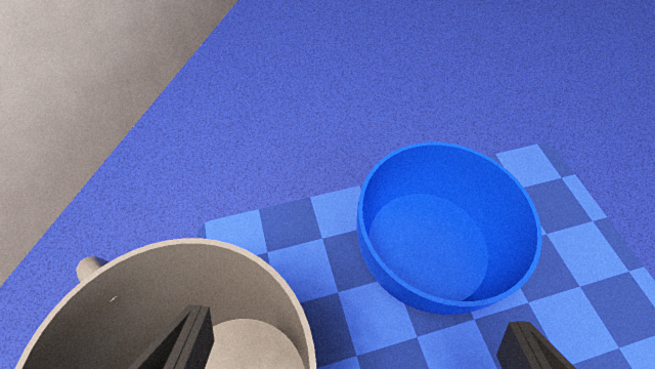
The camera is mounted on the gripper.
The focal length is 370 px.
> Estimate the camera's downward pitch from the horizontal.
59 degrees
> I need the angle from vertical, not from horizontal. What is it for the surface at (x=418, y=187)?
22 degrees
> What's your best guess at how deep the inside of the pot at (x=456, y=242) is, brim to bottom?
5.0 cm
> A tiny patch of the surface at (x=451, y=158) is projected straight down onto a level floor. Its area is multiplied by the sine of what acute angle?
3 degrees
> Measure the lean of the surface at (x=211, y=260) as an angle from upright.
2 degrees
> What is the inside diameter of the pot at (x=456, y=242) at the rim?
10.3 cm
